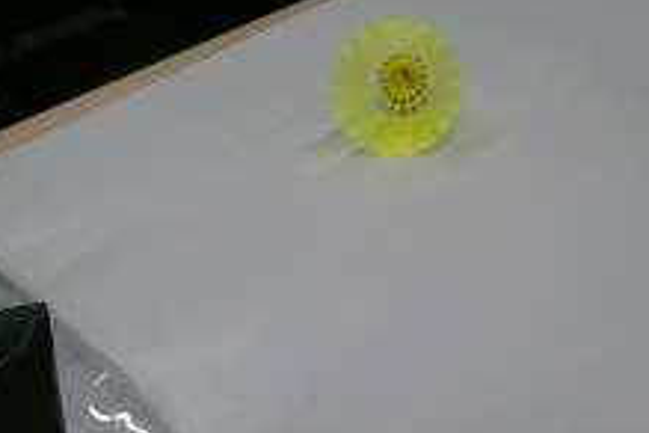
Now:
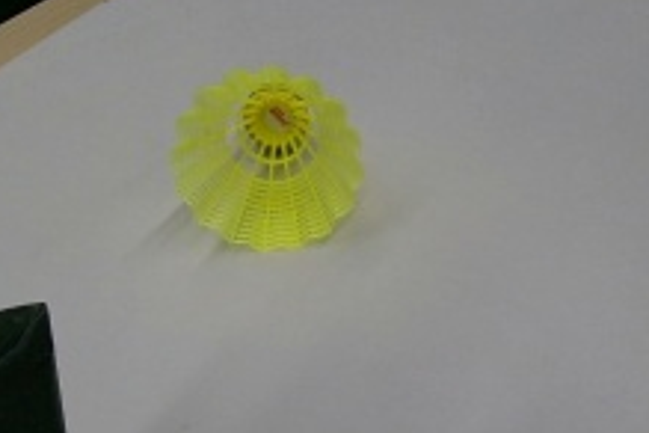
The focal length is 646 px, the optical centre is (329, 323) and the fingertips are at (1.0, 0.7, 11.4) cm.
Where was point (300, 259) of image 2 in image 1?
[411, 164]
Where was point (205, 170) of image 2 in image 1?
[351, 99]
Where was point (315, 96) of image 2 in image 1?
[433, 43]
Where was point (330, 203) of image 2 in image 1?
[436, 123]
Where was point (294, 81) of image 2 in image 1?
[419, 33]
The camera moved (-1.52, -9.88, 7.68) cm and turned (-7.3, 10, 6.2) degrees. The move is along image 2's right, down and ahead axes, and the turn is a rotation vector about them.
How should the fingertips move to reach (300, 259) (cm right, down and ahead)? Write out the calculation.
Match in image 1: (411, 164)
Lens distortion: small
With the camera's turn undone = (411, 164) rotated by (7.3, -10, -6.2) degrees = (276, 72)
Parallax in y = 72 - 259 = -187 px
Pixels from centre = 72 - 323 = -251 px
Depth = (focal length * move down - pixels from centre * move ahead) / parallax = (646 * (-9.88) - (-251) * 7.68) / (-187) = (-6382.48 - (-1927.68)) / (-187) = -4454.8 / (-187) = 23.8 cm
Right of the camera = (x - centre x) * depth / focal length = (300 - 329) * 23.8 / 646 = -1.1 cm
Down from the camera = (y - centre y) * depth / focal length = (259 - 323) * 23.8 / 646 = -2.4 cm
From the fingertips = (right, down, depth) - fingertips = (-1.1, -2.4, 23.8) - (1.0, 0.7, 11.4) = (-2.1, -3.1, 12.4) cm
If I closed now, would that point be between the fingertips? no
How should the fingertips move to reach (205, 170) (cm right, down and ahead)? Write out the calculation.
Match in image 1: (351, 99)
Lens distortion: small
With the camera's turn undone = (351, 99) rotated by (7.3, -10, -6.2) degrees = (205, 3)
Parallax in y = 3 - 170 = -167 px
Pixels from centre = 3 - 323 = -320 px
Depth = (focal length * move down - pixels from centre * move ahead) / parallax = (646 * (-9.88) - (-320) * 7.68) / (-167) = (-6382.48 - (-2457.6)) / (-167) = -3924.88 / (-167) = 23.5 cm
Right of the camera = (x - centre x) * depth / focal length = (205 - 329) * 23.5 / 646 = -4.5 cm
Down from the camera = (y - centre y) * depth / focal length = (170 - 323) * 23.5 / 646 = -5.6 cm
From the fingertips = (right, down, depth) - fingertips = (-4.5, -5.6, 23.5) - (1.0, 0.7, 11.4) = (-5.5, -6.3, 12.1) cm
If I closed now, would that point be between the fingertips? no
